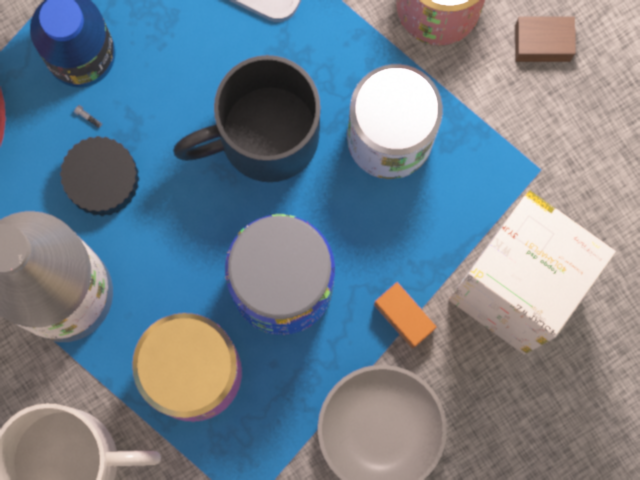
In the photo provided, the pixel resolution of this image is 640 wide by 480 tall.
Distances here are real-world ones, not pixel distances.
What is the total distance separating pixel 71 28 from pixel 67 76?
0.277 feet

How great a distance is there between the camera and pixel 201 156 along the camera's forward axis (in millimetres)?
1492

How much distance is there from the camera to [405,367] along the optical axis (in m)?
1.507

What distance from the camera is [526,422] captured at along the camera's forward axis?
150.2 centimetres

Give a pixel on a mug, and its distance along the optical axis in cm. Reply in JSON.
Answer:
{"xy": [62, 446], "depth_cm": 149.4}

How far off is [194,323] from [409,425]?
202mm

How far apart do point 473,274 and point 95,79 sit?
369mm

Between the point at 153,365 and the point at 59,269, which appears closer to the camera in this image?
the point at 59,269

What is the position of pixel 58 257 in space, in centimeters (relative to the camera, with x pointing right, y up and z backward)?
(-17.2, -1.1, -129.4)

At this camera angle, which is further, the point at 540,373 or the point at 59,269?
the point at 540,373

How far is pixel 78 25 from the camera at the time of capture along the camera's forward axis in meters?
1.410

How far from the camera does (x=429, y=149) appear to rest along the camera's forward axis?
1.466m

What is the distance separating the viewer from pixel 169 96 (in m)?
1.529

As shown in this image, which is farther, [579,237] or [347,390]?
[347,390]

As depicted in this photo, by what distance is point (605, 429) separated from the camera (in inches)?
59.13

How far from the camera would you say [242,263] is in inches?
54.39

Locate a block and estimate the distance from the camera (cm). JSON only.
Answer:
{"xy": [404, 315], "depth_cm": 148.0}

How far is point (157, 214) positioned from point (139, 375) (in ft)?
0.557

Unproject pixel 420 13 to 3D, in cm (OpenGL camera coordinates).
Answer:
(7.4, 16.7, -145.2)
